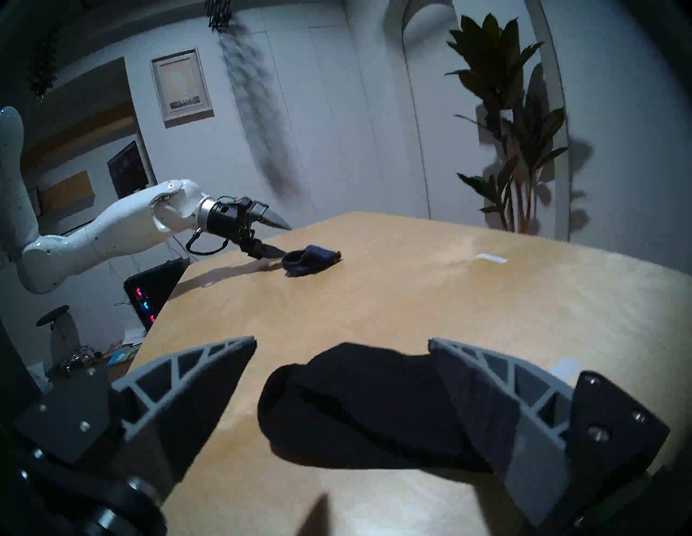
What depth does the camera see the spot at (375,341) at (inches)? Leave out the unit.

9.9

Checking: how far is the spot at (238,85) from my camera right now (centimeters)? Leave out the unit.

201.1

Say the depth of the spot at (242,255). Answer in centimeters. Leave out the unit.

72.9

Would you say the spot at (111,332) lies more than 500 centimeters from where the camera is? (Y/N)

N

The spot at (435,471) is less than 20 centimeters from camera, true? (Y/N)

Y

